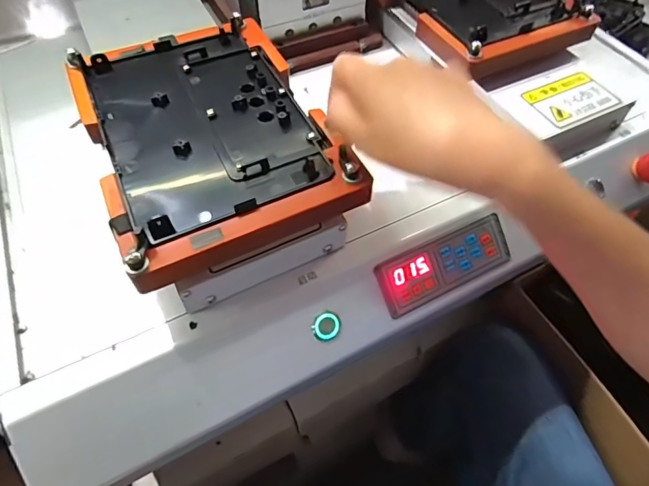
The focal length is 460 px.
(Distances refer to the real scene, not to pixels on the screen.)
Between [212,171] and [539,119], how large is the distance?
0.278 m

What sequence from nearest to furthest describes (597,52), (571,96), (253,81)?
1. (253,81)
2. (571,96)
3. (597,52)

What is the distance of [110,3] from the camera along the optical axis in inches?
18.42

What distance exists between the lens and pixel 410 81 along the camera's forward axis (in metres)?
0.254

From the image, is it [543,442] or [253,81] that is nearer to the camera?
[253,81]

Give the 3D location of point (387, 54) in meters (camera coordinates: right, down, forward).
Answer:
(0.068, -0.207, 0.482)

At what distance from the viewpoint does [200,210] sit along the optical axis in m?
0.292

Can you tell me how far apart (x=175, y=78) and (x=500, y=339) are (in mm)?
480

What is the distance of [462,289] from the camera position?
0.376 metres

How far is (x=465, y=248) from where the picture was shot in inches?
14.52

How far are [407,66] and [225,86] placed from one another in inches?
6.25

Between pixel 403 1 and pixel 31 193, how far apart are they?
38.5cm

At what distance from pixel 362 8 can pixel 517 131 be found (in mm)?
299

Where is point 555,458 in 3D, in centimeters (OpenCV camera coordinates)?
(25.5, 23.4, 52.4)

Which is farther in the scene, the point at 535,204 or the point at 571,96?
the point at 571,96

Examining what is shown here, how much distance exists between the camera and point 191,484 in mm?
597

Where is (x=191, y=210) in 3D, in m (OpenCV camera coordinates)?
(-0.083, -0.022, 0.292)

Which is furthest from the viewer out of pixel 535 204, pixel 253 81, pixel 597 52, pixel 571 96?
pixel 597 52

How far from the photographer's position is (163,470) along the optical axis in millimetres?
594

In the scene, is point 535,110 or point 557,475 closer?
point 535,110

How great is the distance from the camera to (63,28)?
0.498m

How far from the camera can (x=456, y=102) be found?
24.4 cm

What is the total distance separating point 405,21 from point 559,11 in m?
0.146
